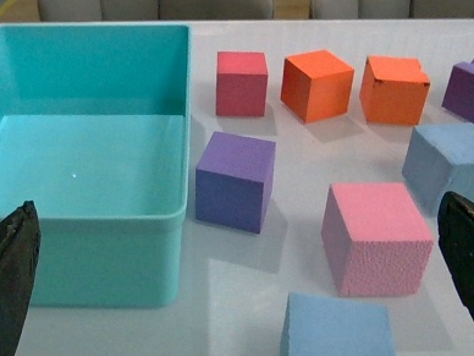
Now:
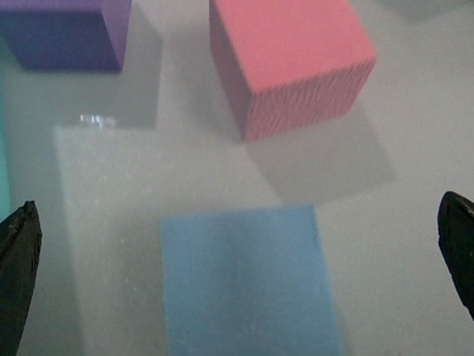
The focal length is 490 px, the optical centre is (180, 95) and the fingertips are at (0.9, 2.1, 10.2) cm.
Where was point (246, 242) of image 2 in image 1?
[343, 318]
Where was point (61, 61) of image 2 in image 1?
[223, 217]
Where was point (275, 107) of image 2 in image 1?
[365, 261]
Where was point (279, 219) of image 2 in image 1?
[365, 311]
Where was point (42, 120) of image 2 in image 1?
[200, 252]
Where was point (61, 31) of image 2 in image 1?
[234, 193]
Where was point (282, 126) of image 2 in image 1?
[369, 285]
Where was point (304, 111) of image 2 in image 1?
[384, 276]
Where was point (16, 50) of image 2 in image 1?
[198, 204]
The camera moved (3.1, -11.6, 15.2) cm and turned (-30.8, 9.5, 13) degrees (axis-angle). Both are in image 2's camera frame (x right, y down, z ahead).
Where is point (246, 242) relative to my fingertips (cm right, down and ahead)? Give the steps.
Same point in image 1: (343, 318)
Lens distortion: small
Without the rotation = (343, 318) rotated by (30.8, -9.5, -13) degrees = (260, 11)
Shift in y = 11 − 242 = -231 px
Pixels from centre = 11 − 95 = -84 px
Depth = (focal length × move down − pixels from centre × move ahead) / shift = (490 × (-11.6) − (-84) × 15.2) / (-231) = (-5684 − (-1276.8)) / (-231) = -4407.2 / (-231) = 19.1 cm
Right of the camera = (x − centre x) × depth / focal length = (246 − 180) × 19.1 / 490 = 2.6 cm
Down from the camera = (y − centre y) × depth / focal length = (242 − 95) × 19.1 / 490 = 5.7 cm
Offset = (right, down, depth) − fingertips = (2.6, 5.7, 19.1) − (0.9, 2.1, 10.2) = (1.7, 3.6, 8.9) cm
Between the fingers? no
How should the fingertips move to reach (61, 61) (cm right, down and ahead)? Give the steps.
Same point in image 1: (223, 217)
Lens distortion: small
Without the rotation = (223, 217) rotated by (30.8, -9.5, -13) degrees = (136, -55)
Shift in y = -55 − 61 = -116 px
Pixels from centre = -55 − 95 = -150 px
Depth = (focal length × move down − pixels from centre × move ahead) / shift = (490 × (-11.6) − (-150) × 15.2) / (-116) = (-5684 − (-2280)) / (-116) = -3404 / (-116) = 29.3 cm
Right of the camera = (x − centre x) × depth / focal length = (61 − 180) × 29.3 / 490 = -7.1 cm
Down from the camera = (y − centre y) × depth / focal length = (61 − 95) × 29.3 / 490 = -2.0 cm
Offset = (right, down, depth) − fingertips = (-7.1, -2.0, 29.3) − (0.9, 2.1, 10.2) = (-8.0, -4.1, 19.1) cm
Between the fingers? no
